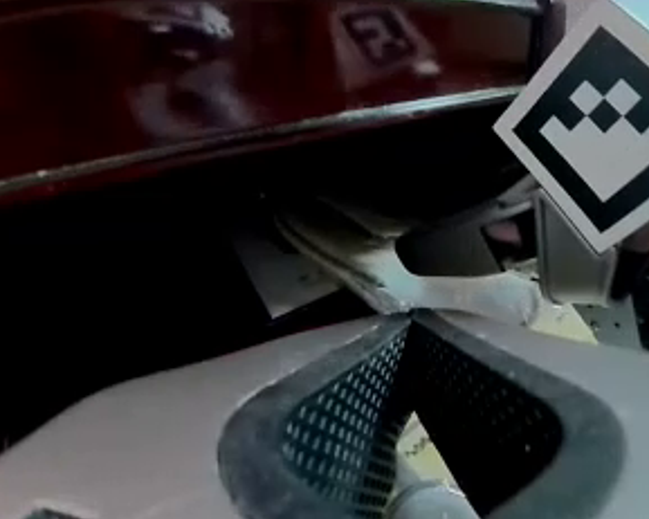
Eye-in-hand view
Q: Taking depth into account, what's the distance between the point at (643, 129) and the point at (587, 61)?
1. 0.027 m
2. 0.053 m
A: 1
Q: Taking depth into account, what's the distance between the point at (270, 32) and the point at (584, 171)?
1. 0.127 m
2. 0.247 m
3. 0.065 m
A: 1
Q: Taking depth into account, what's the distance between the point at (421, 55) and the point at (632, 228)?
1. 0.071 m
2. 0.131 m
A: 2
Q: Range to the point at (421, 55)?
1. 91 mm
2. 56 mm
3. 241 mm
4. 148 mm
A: 4
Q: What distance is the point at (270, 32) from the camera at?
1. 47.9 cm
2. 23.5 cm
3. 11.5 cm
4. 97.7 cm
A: 3
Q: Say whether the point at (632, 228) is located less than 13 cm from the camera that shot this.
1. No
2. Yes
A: 2
